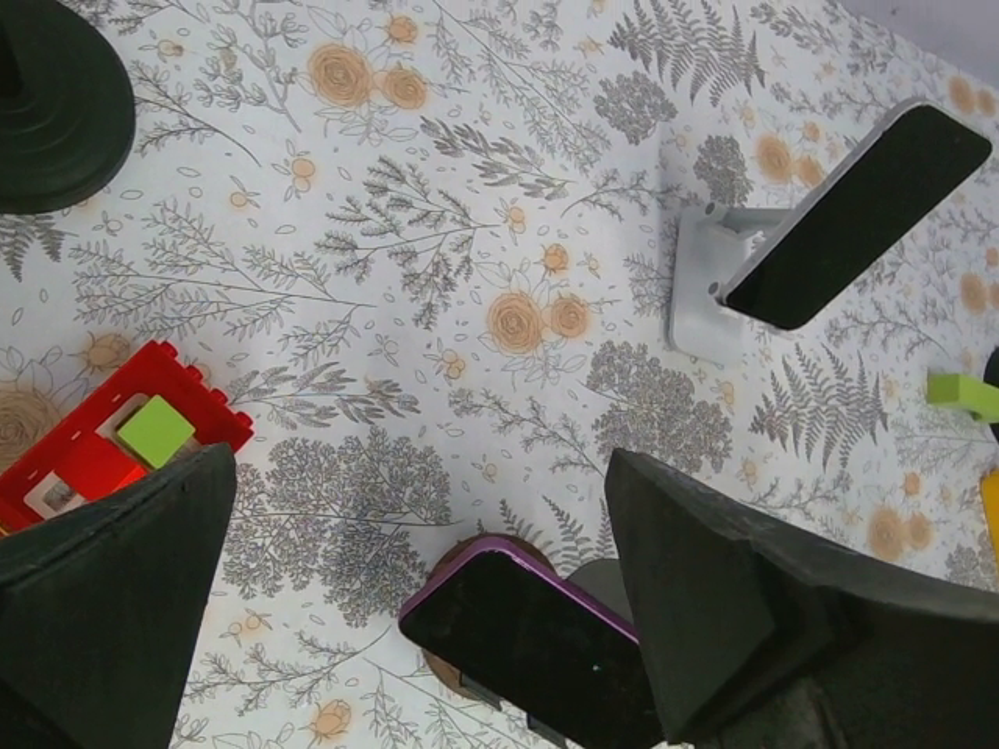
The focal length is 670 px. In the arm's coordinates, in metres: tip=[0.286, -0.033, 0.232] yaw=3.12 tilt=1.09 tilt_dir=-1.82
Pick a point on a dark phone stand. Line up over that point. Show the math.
Dark phone stand: pixel (597, 576)
Where the gripper would land: (257, 485)
Error right in the picture ≈ 0.130 m
Error up in the picture ≈ -0.041 m
Picture right, in the arm's axes = (cos(yaw), sin(yaw)) = (cos(3.12), sin(3.12)) = (-1.000, 0.022)
Picture up, in the arm's axes = (-sin(yaw), cos(yaw)) = (-0.022, -1.000)
Move = error right × picture right + error up × picture up = 0.130 × (-1.000, 0.022) + (-0.041) × (-0.022, -1.000) = (-0.129, 0.044) m
New position = tip + move = (0.286, -0.033) + (-0.129, 0.044) = (0.157, 0.011) m
Distance to move = √((-0.129)² + 0.044²) = 0.136 m
Lined up before the move (within 0.02 m)? 0.136 ≥ 0.02, so no
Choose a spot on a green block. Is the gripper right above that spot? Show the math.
Green block: pixel (155, 429)
Where the gripper would land: (257, 485)
Error right in the picture ≈ -0.052 m
Error up in the picture ≈ 0.024 m
Picture right, in the arm's axes = (cos(yaw), sin(yaw)) = (cos(3.12), sin(3.12)) = (-1.000, 0.022)
Picture up, in the arm's axes = (-sin(yaw), cos(yaw)) = (-0.022, -1.000)
Move = error right × picture right + error up × picture up = -0.052 × (-1.000, 0.022) + 0.024 × (-0.022, -1.000) = (0.051, -0.025) m
New position = tip + move = (0.286, -0.033) + (0.051, -0.025) = (0.337, -0.058) m
Distance to move = √(0.051² + (-0.025)²) = 0.057 m
Lined up (within 0.02 m)? 0.057 ≥ 0.02, so no
